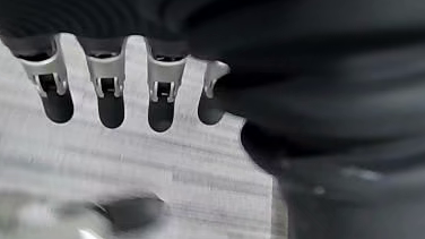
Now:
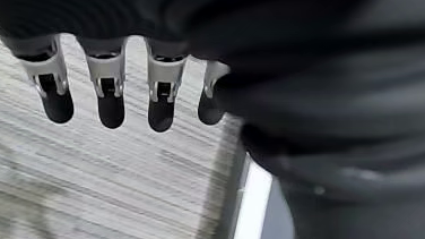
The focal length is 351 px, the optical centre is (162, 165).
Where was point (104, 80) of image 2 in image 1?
on the gripper
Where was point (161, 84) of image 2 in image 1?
on the gripper
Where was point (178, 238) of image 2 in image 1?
[254, 173]
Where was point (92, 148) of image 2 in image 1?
hidden
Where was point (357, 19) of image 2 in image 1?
on the gripper
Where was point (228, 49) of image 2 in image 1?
on the gripper
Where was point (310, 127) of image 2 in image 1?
on the gripper
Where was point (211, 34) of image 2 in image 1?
on the gripper
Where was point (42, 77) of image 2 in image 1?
on the gripper
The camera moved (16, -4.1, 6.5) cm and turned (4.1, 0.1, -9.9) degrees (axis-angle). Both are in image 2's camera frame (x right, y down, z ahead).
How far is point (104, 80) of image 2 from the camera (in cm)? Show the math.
In image 1: it moves with the camera, so can't triangulate
Depth ≈ 17.1 cm
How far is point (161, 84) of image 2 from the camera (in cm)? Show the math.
In image 1: it moves with the camera, so can't triangulate
Depth ≈ 14.7 cm
